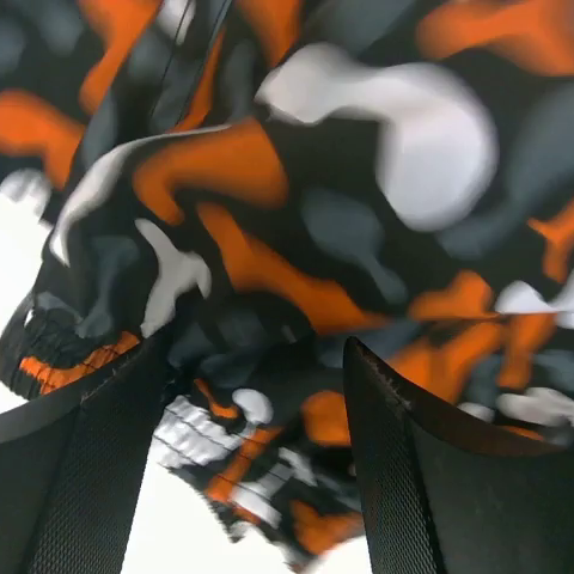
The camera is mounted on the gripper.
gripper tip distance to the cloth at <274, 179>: 6cm
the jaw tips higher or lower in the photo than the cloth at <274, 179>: lower
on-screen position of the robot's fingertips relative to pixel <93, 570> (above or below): above
